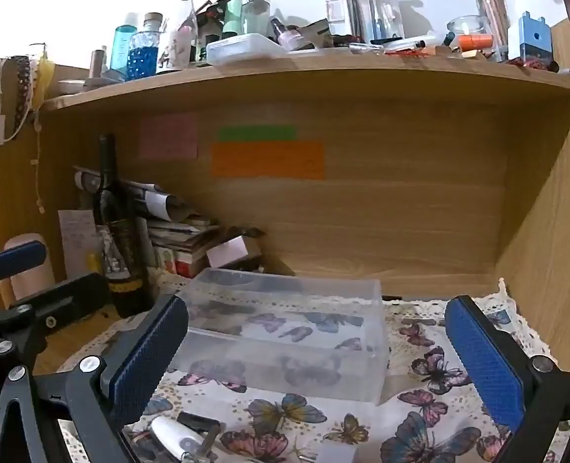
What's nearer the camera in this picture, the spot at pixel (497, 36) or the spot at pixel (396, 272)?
The spot at pixel (497, 36), by the look of it.

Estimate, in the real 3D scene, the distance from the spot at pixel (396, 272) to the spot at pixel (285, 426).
I get 34.5 centimetres.

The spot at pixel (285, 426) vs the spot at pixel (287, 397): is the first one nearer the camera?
yep

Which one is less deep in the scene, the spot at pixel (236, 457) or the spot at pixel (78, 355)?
The spot at pixel (236, 457), by the look of it.

